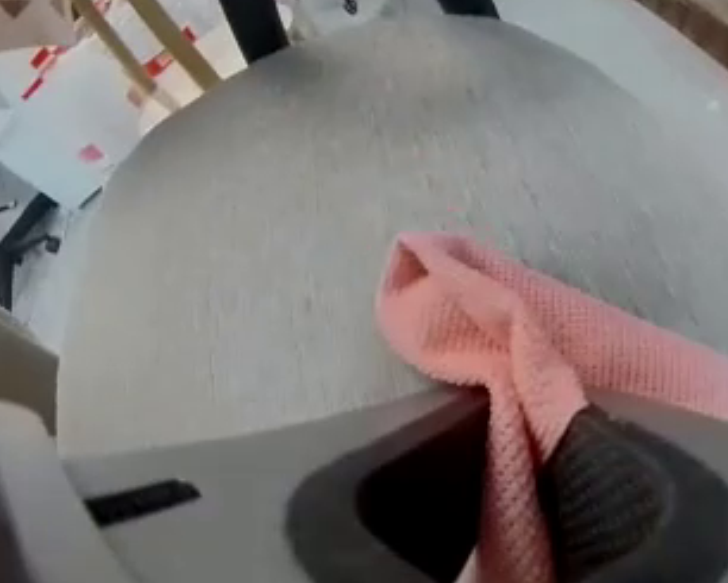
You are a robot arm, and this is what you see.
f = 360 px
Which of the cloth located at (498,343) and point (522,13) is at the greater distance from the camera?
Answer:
Point (522,13)
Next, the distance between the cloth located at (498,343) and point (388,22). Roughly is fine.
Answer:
0.21 m
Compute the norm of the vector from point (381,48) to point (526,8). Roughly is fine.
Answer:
0.90 m
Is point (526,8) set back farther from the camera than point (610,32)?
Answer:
Yes
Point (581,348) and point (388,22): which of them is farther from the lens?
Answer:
Point (388,22)
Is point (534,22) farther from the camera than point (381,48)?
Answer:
Yes
